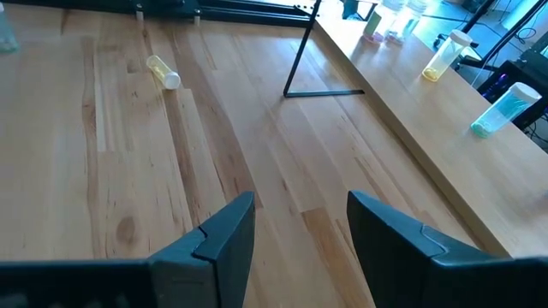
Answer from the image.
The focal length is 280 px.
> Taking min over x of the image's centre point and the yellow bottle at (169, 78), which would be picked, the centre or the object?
The object.
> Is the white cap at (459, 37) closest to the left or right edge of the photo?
Right.
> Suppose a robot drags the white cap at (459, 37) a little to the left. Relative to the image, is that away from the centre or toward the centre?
Toward the centre.
